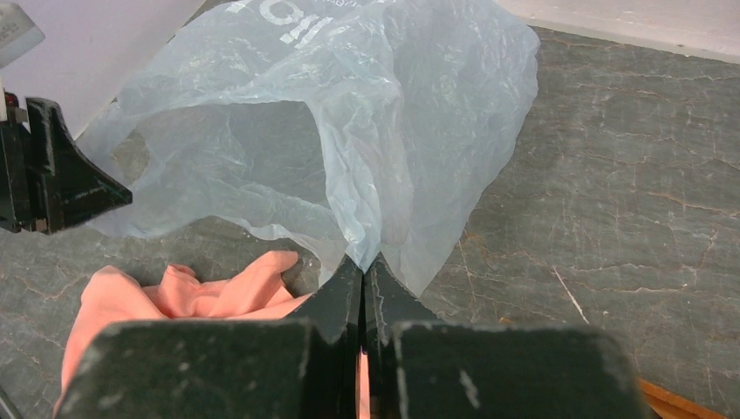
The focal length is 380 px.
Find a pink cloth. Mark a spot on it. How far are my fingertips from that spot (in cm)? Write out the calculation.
Where the fingertips would meet: at (364, 253), depth ~ 15.0 cm
Pink cloth: at (248, 297), depth ~ 36.9 cm
Ahead = object depth - fingertip depth = 36.9 - 15.0 = 21.9 cm
Right of the fingertips ~ -11.6 cm
Down from the fingertips ~ 6.8 cm
Distance = sqrt(ahead**2 + right**2 + down**2) = sqrt(21.9**2 + (-11.6)**2 + 6.8**2) = 25.7 cm
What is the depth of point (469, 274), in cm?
36.2
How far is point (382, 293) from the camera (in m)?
0.094
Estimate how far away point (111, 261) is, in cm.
47.4
